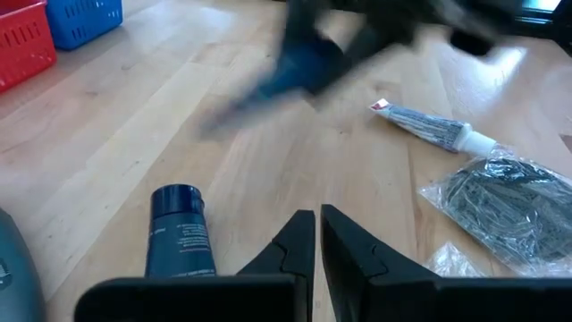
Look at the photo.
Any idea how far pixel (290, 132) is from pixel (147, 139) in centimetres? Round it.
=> 11
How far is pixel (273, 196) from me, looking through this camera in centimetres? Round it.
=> 19
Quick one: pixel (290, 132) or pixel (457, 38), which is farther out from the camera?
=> pixel (290, 132)
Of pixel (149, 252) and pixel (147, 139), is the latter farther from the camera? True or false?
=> True
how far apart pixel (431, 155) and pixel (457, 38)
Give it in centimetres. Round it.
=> 10
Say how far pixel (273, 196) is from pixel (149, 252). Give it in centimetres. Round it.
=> 8
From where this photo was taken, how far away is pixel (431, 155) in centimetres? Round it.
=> 23
